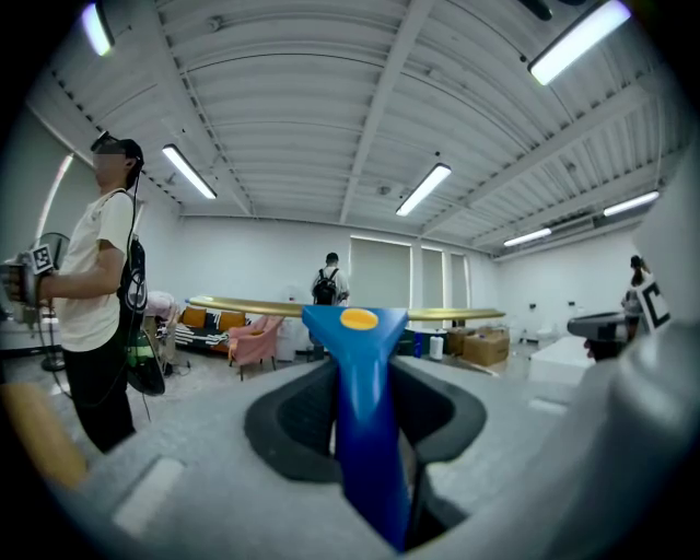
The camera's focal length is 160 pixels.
Prompt: How much deeper does the spot at pixel (314, 226) sit in the image than the spot at pixel (217, 186) in m? Number only.
Response: 1.20

Prompt: How much deeper does the spot at pixel (486, 289) sit in the image than the spot at pixel (467, 206) in m? Number only.
Response: 1.83

Prompt: What distance is the spot at pixel (234, 236) from the camera at in m? Number only.
Response: 2.81

Prompt: Depth reading at the spot at pixel (242, 259) in m? Number only.
Response: 2.80

Prompt: Is the spot at pixel (287, 201) less than 7m away from where the picture was taken?
Response: yes

Prompt: Say how far the spot at pixel (242, 259) is from the spot at pixel (467, 206). In m, please. Number only.
Response: 4.06

Prompt: The spot at pixel (234, 236) and the spot at pixel (314, 226): distance in m? Number only.
Response: 1.64

Prompt: Estimate how far the spot at pixel (217, 186) lies from the spot at pixel (486, 289) in the physical scene. In m, please. Number only.
Response: 6.58

